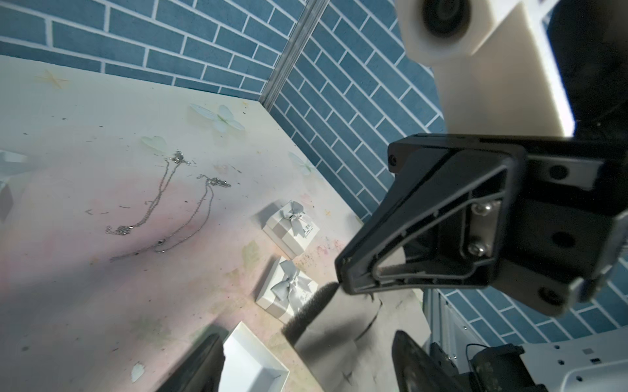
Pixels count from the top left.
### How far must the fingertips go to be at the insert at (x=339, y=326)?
1.5cm.

